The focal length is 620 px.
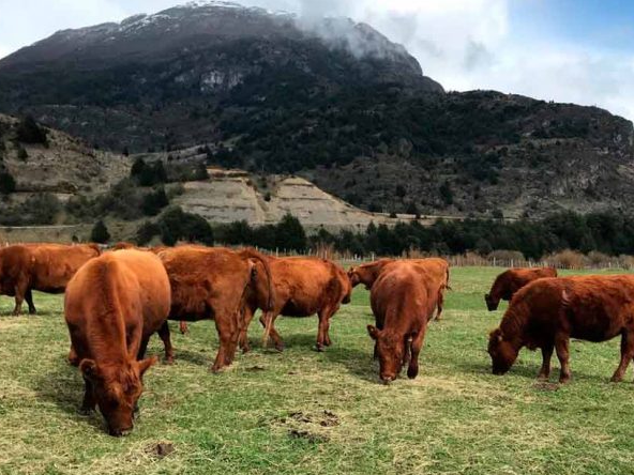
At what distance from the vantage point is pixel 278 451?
6554 mm

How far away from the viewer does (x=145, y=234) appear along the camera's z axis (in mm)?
61499

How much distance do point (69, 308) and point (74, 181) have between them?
77394mm

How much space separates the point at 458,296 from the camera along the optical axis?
94.8 ft

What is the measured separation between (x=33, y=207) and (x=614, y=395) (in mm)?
68663

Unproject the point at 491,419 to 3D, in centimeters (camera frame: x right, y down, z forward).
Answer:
(222, 233, 790)

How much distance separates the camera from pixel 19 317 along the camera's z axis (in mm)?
15273

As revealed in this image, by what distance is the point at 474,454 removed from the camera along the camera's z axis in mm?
6648

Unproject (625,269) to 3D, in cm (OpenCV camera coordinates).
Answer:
(2968, 305, 5883)

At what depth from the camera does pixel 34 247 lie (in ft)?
51.4

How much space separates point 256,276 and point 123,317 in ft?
13.6

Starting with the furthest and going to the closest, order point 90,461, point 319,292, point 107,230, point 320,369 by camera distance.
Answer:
point 107,230 → point 319,292 → point 320,369 → point 90,461

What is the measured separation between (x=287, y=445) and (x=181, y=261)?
4.46 meters

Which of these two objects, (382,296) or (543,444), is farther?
(382,296)

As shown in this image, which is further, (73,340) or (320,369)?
(320,369)

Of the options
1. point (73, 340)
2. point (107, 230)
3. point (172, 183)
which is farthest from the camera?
point (172, 183)

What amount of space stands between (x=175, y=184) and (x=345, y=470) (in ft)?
248

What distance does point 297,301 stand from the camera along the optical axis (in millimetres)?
12507

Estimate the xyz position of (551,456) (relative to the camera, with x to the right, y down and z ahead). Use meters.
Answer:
(2.53, 2.36, 6.67)

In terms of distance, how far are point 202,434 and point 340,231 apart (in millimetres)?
70729

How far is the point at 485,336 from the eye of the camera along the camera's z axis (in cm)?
1577

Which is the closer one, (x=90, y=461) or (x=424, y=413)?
(x=90, y=461)

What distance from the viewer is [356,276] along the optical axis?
19664mm
